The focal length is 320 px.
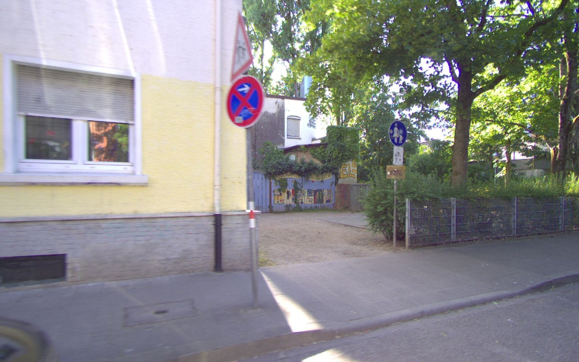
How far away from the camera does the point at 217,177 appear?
18.3 ft

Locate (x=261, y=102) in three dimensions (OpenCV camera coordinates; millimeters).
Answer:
(-320, -854, 3680)

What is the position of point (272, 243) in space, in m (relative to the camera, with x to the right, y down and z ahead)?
(-0.41, 1.41, 7.60)

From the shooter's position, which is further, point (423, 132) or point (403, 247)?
point (423, 132)

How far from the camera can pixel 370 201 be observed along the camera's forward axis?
8302mm

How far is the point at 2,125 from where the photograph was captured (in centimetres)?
427

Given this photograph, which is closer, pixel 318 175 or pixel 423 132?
pixel 318 175

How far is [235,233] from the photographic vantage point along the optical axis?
18.0ft

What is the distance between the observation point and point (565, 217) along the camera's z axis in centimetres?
1066

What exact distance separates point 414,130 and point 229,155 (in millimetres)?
33034

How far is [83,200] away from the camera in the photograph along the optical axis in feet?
15.4

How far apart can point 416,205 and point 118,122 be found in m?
7.21

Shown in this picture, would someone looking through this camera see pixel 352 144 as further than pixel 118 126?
Yes

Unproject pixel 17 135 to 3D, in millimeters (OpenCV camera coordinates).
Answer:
(-3827, -610, 4516)

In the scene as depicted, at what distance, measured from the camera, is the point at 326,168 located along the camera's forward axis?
745 inches

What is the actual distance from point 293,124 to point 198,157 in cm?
1976

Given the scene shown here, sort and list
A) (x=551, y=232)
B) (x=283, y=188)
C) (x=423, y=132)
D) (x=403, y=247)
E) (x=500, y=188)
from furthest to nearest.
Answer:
(x=423, y=132) > (x=283, y=188) > (x=551, y=232) > (x=500, y=188) > (x=403, y=247)

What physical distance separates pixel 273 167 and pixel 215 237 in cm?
1227

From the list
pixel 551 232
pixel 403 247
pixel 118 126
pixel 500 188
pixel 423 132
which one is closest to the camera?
pixel 118 126

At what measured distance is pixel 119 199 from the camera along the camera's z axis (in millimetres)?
4904

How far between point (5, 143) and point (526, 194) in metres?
12.1

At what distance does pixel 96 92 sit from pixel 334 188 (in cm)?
1563

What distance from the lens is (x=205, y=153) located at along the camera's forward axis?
217 inches
